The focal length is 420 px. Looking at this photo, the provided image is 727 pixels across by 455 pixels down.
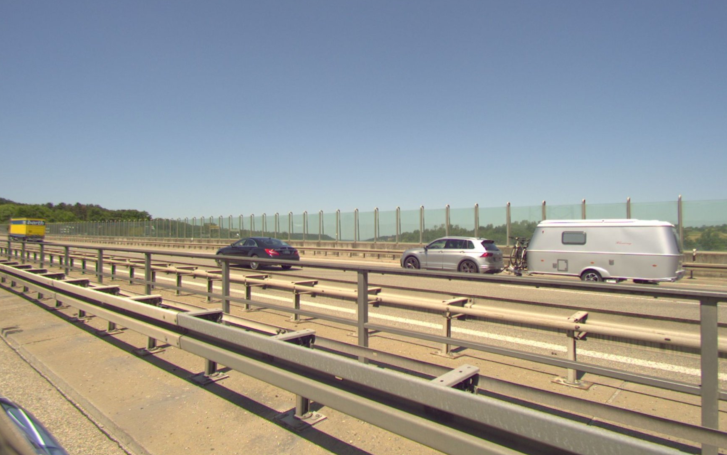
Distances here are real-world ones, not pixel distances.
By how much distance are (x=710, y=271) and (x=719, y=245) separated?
0.71 meters

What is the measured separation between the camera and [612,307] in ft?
31.4

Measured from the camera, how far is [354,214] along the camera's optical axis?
32.3m

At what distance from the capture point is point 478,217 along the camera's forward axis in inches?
998

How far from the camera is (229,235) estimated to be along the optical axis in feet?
143

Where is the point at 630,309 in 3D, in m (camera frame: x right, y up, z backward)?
(6.01, -1.79, -9.42)

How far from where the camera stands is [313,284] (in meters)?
6.51

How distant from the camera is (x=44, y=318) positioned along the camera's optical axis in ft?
22.1

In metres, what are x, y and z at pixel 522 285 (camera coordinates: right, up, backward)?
(5.47, -1.93, -14.46)

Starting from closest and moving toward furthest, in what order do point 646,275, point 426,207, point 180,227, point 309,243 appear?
point 646,275, point 426,207, point 309,243, point 180,227

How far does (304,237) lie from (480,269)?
2209cm

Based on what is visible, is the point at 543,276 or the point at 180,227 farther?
the point at 180,227

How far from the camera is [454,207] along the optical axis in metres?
26.8

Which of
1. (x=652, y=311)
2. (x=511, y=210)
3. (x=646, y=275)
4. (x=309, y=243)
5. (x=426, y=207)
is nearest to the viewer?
(x=652, y=311)

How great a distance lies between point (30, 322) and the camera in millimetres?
6504

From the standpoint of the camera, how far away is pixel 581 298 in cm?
1100

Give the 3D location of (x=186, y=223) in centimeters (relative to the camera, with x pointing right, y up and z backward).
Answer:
(-2117, 48, -5045)

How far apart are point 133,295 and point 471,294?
26.8 ft

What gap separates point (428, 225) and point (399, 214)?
7.68 feet

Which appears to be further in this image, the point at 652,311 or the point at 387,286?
the point at 387,286

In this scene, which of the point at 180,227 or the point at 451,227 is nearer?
the point at 451,227

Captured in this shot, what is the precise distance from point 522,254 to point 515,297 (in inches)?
176

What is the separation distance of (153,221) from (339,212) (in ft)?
118
